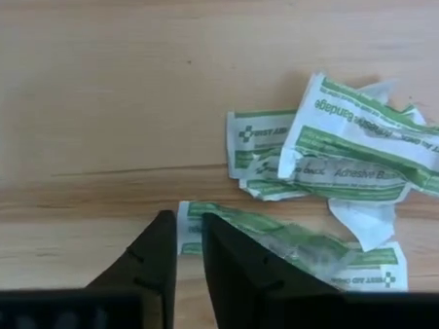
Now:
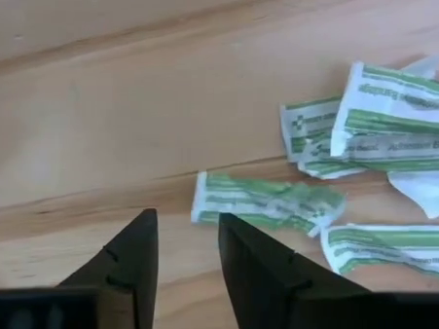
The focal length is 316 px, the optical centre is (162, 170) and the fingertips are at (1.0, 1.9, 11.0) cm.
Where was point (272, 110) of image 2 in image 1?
[217, 114]
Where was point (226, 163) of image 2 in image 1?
[154, 165]
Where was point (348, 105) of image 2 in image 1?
[302, 121]
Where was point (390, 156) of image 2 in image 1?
[335, 182]
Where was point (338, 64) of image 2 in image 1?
[295, 72]
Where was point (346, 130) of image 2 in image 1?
[296, 150]
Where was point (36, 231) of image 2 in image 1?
out of view
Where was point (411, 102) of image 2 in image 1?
[364, 127]
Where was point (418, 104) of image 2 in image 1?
[370, 130]
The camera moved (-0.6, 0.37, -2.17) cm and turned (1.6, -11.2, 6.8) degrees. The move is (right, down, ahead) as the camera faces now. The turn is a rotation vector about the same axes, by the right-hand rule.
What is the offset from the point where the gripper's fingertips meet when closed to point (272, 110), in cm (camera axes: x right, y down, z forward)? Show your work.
Match in image 1: (217, 114)
Lens distortion: small
With the camera's turn undone = (217, 114) rotated by (-1.6, 11.2, -6.8) degrees = (276, 110)
Parallax in x = 276 - 272 = 4 px, too small to triangulate
Depth by eye: about 11.2 cm
Right of the camera = (x - centre x) * depth / focal length = (272 - 162) * 11.2 / 316 = 3.9 cm
Down from the camera = (y - centre y) * depth / focal length = (110 - 170) * 11.2 / 316 = -2.1 cm
Offset = (right, down, depth) - fingertips = (3.9, -2.1, 11.2) - (1.0, 1.9, 11.0) = (2.9, -4.0, 0.2) cm
Would closing now pinch that exact spot? no
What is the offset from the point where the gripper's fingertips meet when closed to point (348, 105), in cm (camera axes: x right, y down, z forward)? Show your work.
Match in image 1: (302, 121)
Lens distortion: small
With the camera's turn undone = (302, 121) rotated by (-1.6, 11.2, -6.8) degrees = (375, 103)
Parallax in x = 375 - 348 = 27 px
Pixels from centre = 375 - 162 = 213 px
Depth = (focal length * move right - pixels from centre * move ahead) / parallax = (316 * (-0.6) - 213 * (-2.17)) / 27 = (-189.6 - (-462.21)) / 27 = 272.61 / 27 = 10.1 cm
Right of the camera = (x - centre x) * depth / focal length = (348 - 162) * 10.1 / 316 = 5.9 cm
Down from the camera = (y - centre y) * depth / focal length = (105 - 170) * 10.1 / 316 = -2.1 cm
Offset = (right, down, depth) - fingertips = (5.9, -2.1, 10.1) - (1.0, 1.9, 11.0) = (4.9, -4.0, -0.9) cm
Would closing now pinch that exact spot? no
